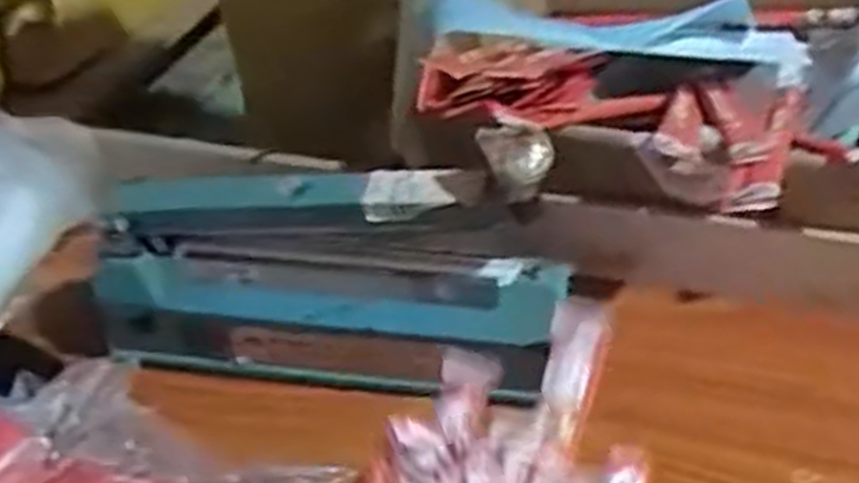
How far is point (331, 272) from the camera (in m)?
0.631
